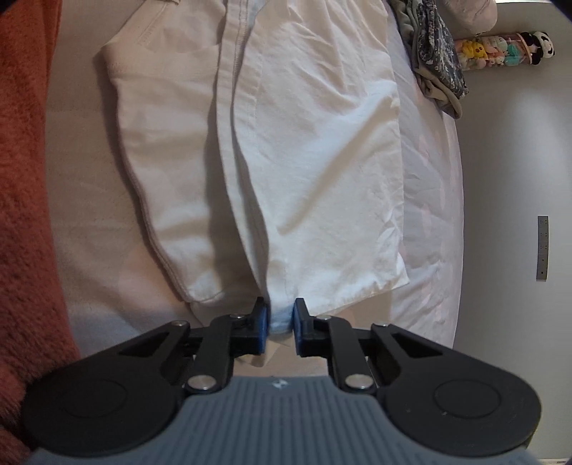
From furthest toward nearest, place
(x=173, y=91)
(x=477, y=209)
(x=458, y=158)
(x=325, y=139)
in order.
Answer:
1. (x=477, y=209)
2. (x=458, y=158)
3. (x=325, y=139)
4. (x=173, y=91)

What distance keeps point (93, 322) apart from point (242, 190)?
0.115 meters

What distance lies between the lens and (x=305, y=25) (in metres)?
0.207

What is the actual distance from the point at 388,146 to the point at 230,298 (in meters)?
0.275

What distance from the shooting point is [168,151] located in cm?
13.4

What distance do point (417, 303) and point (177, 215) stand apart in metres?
0.449

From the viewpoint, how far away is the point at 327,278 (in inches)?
7.77

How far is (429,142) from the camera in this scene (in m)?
0.508

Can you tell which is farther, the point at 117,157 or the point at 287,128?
the point at 287,128

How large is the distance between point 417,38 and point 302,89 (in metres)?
0.531

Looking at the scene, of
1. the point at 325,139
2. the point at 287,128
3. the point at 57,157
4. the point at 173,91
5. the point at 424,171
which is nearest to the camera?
the point at 57,157

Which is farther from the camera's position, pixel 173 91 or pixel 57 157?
pixel 173 91

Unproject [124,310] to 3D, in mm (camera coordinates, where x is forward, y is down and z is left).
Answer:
(127, 37, 86)

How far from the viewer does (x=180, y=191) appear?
0.141 m

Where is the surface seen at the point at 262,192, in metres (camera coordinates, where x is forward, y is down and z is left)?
(0.157, -0.031, 0.011)

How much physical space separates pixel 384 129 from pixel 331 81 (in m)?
0.107

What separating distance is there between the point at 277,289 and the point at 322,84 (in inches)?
7.90

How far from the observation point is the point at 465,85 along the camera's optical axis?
544 millimetres

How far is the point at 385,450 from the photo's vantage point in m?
0.036

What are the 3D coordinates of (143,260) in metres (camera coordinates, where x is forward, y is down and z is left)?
(0.135, 0.009, 0.076)

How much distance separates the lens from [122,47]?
0.107 meters

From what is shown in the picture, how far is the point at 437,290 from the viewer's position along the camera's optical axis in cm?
57.5
